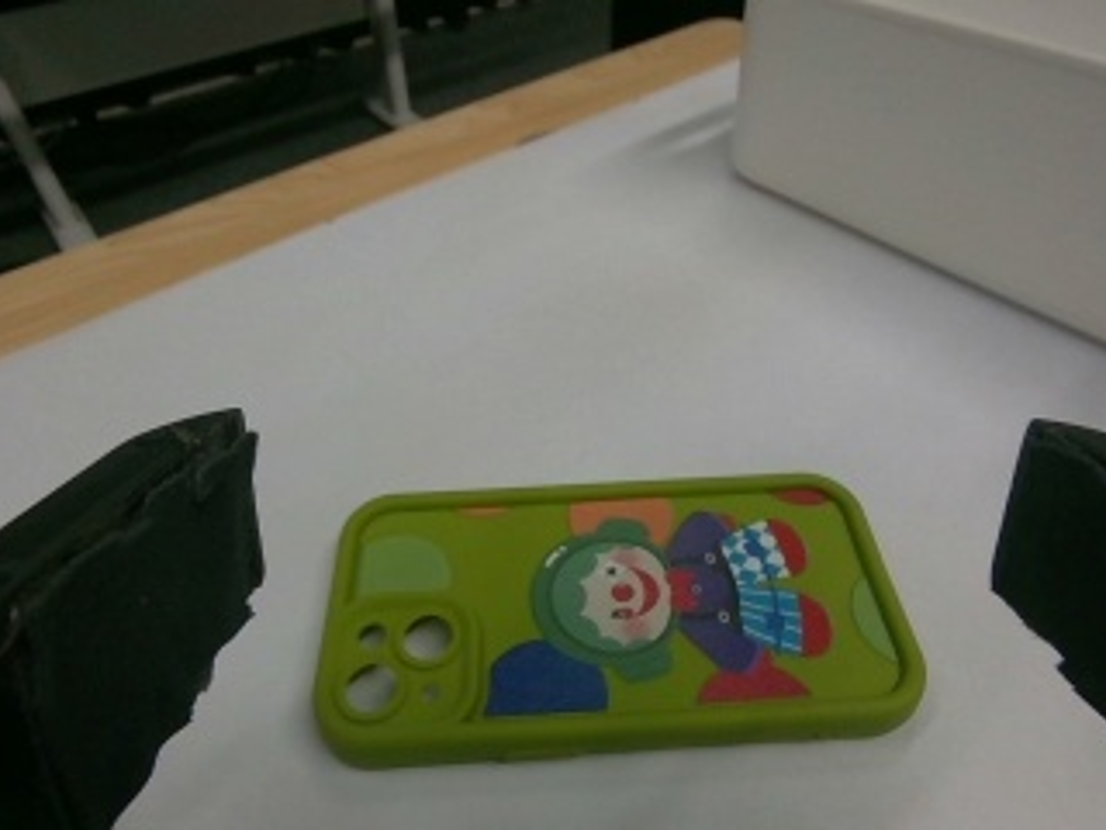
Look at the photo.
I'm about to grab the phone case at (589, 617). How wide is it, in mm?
approx. 72 millimeters
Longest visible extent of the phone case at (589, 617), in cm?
approx. 14.8 centimeters
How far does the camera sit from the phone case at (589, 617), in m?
approx. 0.194 meters
